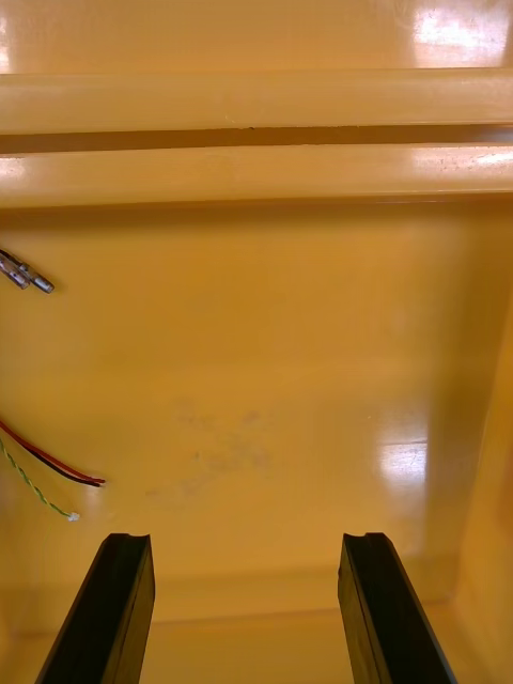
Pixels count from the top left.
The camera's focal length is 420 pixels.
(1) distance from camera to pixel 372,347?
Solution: The camera sees pixel 372,347 at a depth of 22.3 cm.
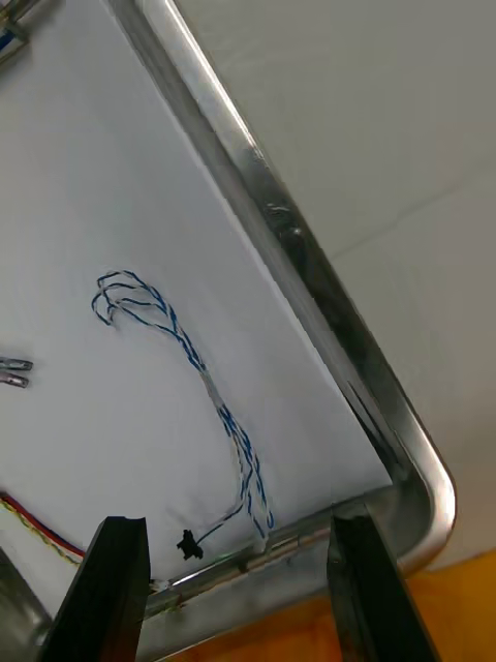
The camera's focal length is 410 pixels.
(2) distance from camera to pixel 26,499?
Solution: The camera sees pixel 26,499 at a depth of 22.1 cm.
